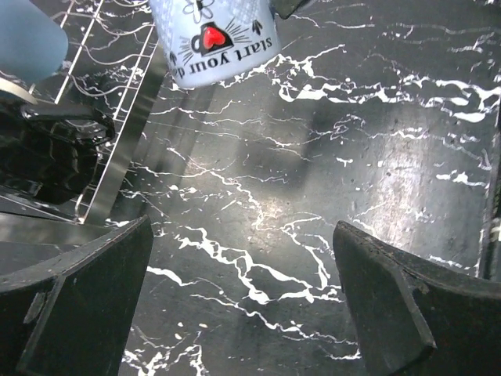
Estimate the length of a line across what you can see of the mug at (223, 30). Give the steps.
True size ≈ 6.2 cm
Endpoints: (163, 46), (273, 18)
Size in the image = sqrt((273 - 163)^2 + (46 - 18)^2) = 114 px
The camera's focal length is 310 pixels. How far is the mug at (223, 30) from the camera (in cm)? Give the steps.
Depth = focal length * true size / size in the image = 310 * 6.2 / 114 = 16.9 cm
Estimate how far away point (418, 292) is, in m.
0.075
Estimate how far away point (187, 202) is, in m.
0.335
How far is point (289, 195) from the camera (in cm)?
31.6
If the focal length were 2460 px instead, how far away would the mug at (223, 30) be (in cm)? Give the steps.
Depth = focal length * true size / size in the image = 2460 * 6.2 / 114 = 133.8 cm
